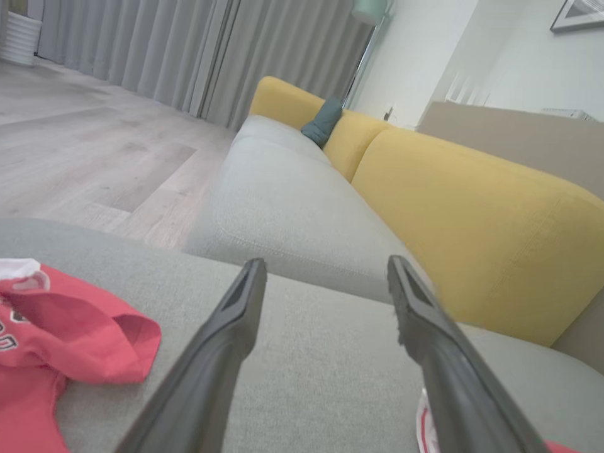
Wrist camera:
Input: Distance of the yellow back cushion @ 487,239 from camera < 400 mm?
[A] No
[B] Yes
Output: [A]
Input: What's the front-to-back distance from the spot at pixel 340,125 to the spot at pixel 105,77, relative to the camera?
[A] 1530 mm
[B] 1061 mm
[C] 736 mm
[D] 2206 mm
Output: [B]
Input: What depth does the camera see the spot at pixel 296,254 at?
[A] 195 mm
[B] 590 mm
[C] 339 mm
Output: [B]
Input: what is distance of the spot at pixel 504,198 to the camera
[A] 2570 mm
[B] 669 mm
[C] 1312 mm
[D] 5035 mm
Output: [B]
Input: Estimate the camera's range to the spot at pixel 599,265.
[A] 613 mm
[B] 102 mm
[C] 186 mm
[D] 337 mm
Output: [A]
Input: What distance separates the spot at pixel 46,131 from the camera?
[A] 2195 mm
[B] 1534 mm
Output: [B]
